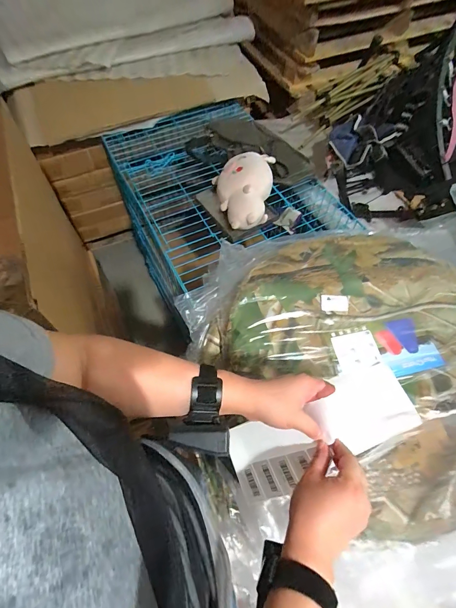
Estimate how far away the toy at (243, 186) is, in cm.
88.3
